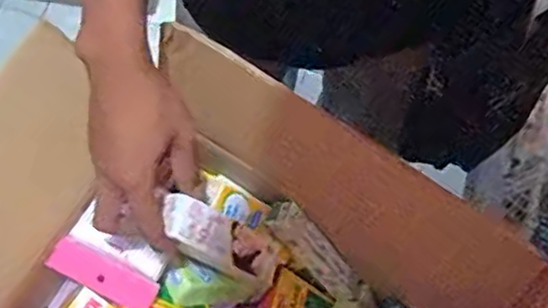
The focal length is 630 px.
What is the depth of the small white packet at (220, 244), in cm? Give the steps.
Edge pixels: (162, 212), (274, 269)
Physical span: about 10.7 cm
Span in the image = sqrt((274 - 162)^2 + (269 - 212)^2) = 126 px
Depth = focal length * physical span / span in the image = 630 * 10.7 / 126 = 53.5 cm
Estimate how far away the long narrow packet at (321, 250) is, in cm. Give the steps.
Edge pixels: (272, 206), (354, 299)
Physical span: about 12.7 cm
Span in the image = sqrt((354 - 272)^2 + (299 - 206)^2) = 124 px
Depth = focal length * physical span / span in the image = 630 * 12.7 / 124 = 64.5 cm
